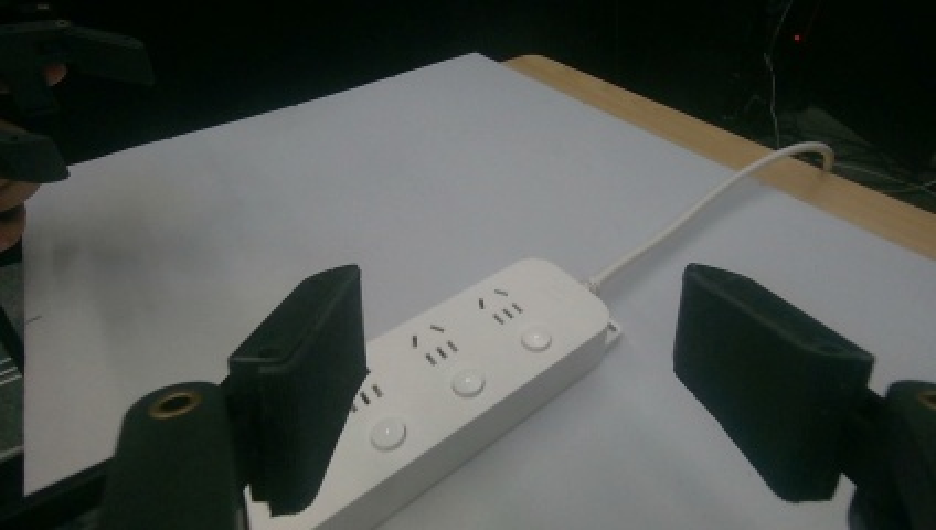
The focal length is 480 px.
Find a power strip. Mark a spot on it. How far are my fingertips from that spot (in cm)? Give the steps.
Where the fingertips would meet: pixel (505, 292), depth ≈ 11.2 cm
Power strip: pixel (473, 365), depth ≈ 23.0 cm
Forward = object depth − fingertip depth = 23.0 − 11.2 = 11.8 cm
Right of the fingertips ≈ -0.6 cm
Down from the fingertips ≈ 4.2 cm
Total distance = √(forward² + right² + down²) = √(11.8² + (-0.6)² + 4.2²) = 12.5 cm
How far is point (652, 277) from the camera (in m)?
0.316
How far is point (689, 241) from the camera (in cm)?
34.0
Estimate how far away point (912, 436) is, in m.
0.056
